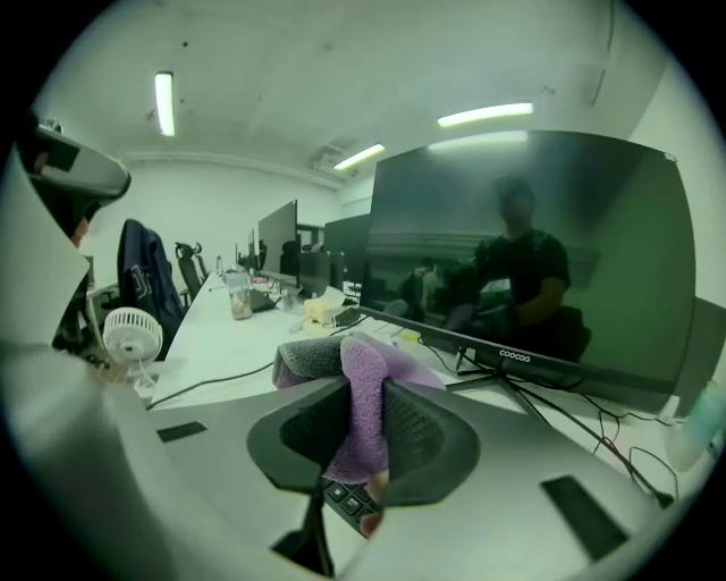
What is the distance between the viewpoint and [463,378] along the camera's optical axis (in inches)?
12.55

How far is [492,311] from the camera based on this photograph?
21.9cm

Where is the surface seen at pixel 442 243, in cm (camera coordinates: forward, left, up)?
(27.1, -12.6, 8.7)

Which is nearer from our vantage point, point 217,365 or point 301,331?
point 217,365

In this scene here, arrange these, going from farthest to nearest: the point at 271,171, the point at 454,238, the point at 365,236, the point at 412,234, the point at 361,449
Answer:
the point at 271,171
the point at 365,236
the point at 412,234
the point at 454,238
the point at 361,449

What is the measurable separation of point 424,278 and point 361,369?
23.4 centimetres

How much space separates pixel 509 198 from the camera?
19.3cm

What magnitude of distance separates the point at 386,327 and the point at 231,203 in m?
4.331

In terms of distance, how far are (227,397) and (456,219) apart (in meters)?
0.509

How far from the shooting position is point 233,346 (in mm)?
406

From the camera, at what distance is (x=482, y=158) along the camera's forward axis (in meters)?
0.212

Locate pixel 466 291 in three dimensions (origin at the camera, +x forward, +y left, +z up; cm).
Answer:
(24.6, -15.3, 0.6)

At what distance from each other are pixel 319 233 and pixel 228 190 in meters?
2.738

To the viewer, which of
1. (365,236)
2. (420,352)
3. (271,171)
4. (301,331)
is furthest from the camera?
(271,171)

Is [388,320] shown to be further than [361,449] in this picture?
Yes

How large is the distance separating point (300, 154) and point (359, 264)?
453.7cm

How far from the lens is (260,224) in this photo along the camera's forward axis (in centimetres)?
103.7

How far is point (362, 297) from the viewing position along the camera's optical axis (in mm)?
400

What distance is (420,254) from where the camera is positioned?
0.300m

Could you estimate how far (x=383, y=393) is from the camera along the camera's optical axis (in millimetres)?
94

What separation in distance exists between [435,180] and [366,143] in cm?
455.8

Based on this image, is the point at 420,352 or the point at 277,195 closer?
the point at 420,352

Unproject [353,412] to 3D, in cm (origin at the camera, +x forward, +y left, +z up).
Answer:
(9.3, 0.9, -7.2)
